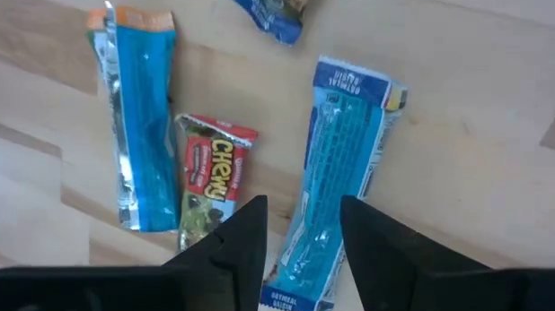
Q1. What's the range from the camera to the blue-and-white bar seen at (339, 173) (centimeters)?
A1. Looks like 13.5 centimeters.

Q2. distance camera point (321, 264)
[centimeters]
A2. I'd estimate 15.1 centimeters.

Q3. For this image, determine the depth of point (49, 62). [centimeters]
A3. The depth is 18.0 centimeters.

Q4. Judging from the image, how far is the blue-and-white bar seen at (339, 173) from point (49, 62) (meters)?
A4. Close to 0.189 meters.

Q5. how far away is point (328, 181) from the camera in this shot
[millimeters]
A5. Point (328, 181) sits about 137 millimeters away.

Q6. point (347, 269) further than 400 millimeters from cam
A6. nope

